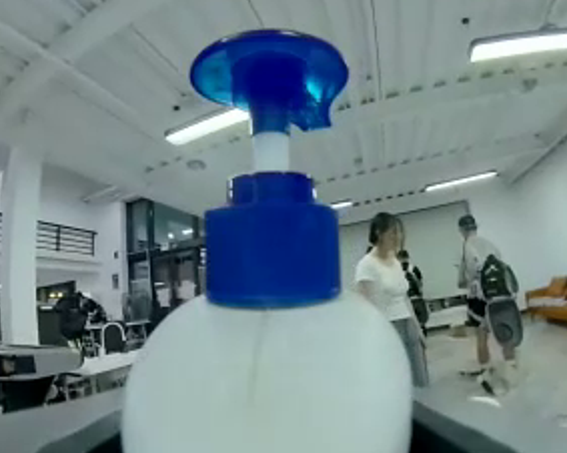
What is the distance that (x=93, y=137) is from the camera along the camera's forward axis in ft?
8.50

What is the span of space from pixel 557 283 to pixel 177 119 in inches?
222.14

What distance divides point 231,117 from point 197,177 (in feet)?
6.24

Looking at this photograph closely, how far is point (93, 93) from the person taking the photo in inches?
80.79

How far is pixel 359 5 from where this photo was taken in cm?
168.8

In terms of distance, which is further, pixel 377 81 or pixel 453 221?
pixel 453 221

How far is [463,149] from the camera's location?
4.12 metres

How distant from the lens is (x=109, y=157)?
2979mm

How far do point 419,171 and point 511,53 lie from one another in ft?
10.23

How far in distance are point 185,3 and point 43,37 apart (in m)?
0.96

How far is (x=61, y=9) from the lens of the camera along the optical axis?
51.43 inches

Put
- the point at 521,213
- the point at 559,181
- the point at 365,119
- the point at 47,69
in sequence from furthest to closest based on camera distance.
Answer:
1. the point at 521,213
2. the point at 559,181
3. the point at 365,119
4. the point at 47,69

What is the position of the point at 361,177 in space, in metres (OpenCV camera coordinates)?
(1.265, -0.798, 4.767)

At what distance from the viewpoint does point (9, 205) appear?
1.88 meters

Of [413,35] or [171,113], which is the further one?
[171,113]

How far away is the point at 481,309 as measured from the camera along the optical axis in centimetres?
244.2

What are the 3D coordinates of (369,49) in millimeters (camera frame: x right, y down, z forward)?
(663, -1369, 2094)
